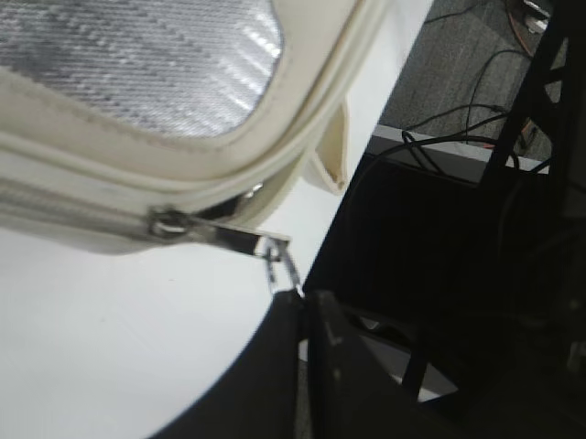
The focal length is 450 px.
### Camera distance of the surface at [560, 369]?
32.2 cm.

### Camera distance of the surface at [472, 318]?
40.6 cm.

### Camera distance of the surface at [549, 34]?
38.1 cm.

